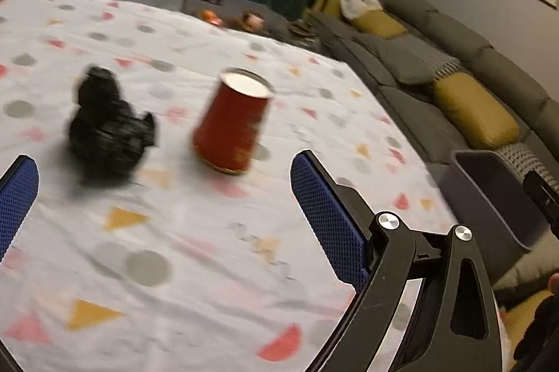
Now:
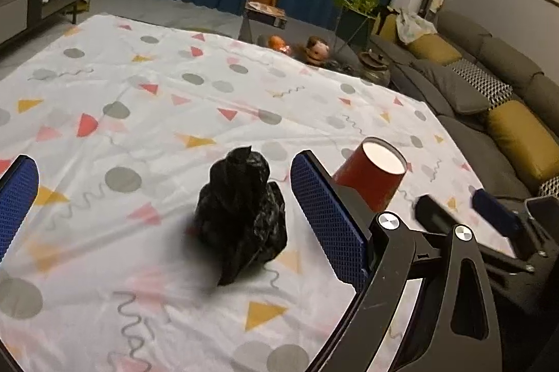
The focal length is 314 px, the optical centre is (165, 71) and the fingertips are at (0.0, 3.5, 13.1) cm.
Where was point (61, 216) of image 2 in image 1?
out of view
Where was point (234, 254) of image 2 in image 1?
[95, 161]
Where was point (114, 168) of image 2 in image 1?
[13, 101]
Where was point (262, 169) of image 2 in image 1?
[106, 80]
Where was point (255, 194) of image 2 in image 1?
[101, 100]
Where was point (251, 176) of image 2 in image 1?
[97, 85]
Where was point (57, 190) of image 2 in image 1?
out of view
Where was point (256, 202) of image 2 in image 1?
[105, 110]
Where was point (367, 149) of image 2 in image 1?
[228, 77]
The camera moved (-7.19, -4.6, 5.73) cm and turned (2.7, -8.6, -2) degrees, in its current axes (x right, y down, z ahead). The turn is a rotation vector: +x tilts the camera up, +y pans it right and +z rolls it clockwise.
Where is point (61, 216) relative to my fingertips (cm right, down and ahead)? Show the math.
Match in image 1: out of view, so can't triangulate
Depth ~ 21.5 cm
Right of the camera ~ -8.1 cm
Down from the camera ~ 11.2 cm
Offset = (right, down, depth) - fingertips = (-8.1, 11.2, 21.5) - (0.0, 3.5, 13.1) = (-8.1, 7.7, 8.4) cm
Between the fingers? no
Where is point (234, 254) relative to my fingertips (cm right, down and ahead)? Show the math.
Match in image 1: (95, 161)
Lens distortion: too large to triangulate
Depth ~ 17.9 cm
Right of the camera ~ 4.5 cm
Down from the camera ~ 12.1 cm
Offset = (right, down, depth) - fingertips = (4.5, 12.1, 17.9) - (0.0, 3.5, 13.1) = (4.5, 8.6, 4.8) cm
Between the fingers? no
